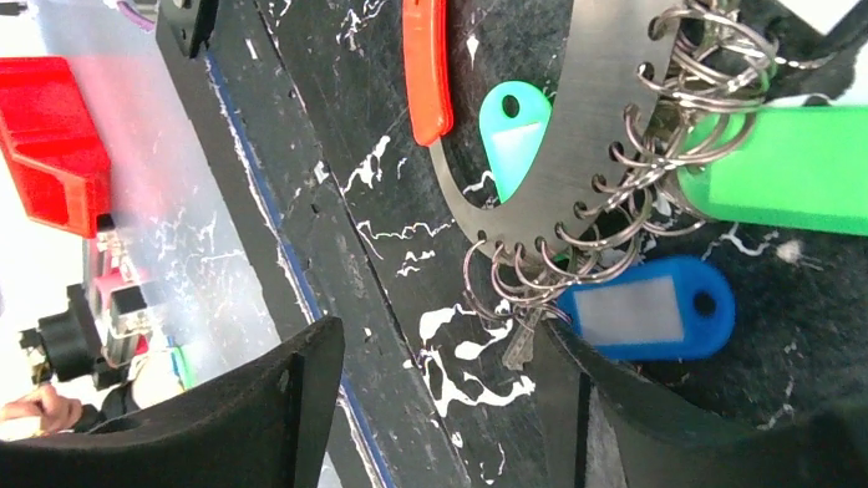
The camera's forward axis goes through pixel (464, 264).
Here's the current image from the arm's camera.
[request] Please report the offset of the green key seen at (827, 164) from the fingertips as a signed x, y, z triple in centimeters along the camera axes x right, y down, z forward.
[reply] (7.2, -3.5, -5.5)
[request] Along the camera's axes (x right, y down, z forward), how many centimeters is the blue tag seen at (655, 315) from the gripper's fingertips in x, in y, and in z? Make each value positive if it lies on that axis's positive side of the fingertips.
[reply] (5.4, -0.5, -1.9)
